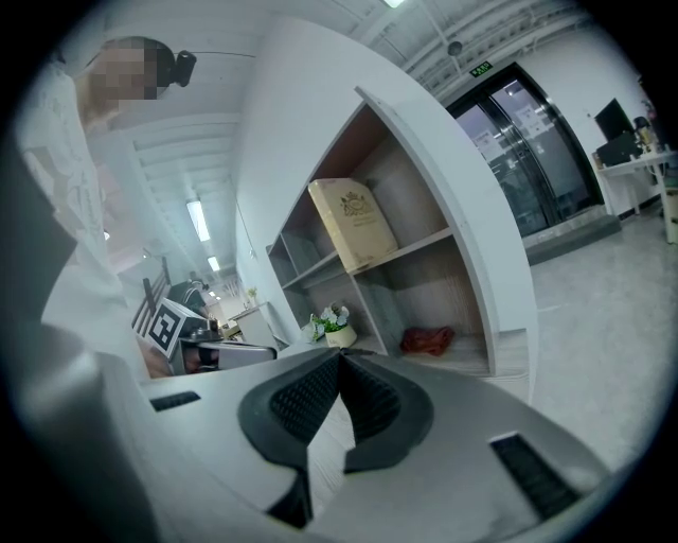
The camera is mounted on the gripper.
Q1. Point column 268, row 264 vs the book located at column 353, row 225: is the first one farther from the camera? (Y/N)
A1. Y

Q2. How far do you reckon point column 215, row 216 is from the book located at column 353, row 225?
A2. Approximately 3.11 meters

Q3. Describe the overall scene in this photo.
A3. A gripper with dark textured pads points toward a wooden shelving unit set against white panels in a bright indoor space. A person in white stands on the left, and dark-framed glass doors and a white desk are visible on the right. The fisheye lens curves the view and leaves the corners black.

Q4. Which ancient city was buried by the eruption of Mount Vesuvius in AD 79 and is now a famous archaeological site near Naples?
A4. Pompeii

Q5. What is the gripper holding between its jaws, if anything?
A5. Nothing

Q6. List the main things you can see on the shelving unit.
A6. A cream book-like item, a potted plant with white flowers, and a reddish-brown crumpled item

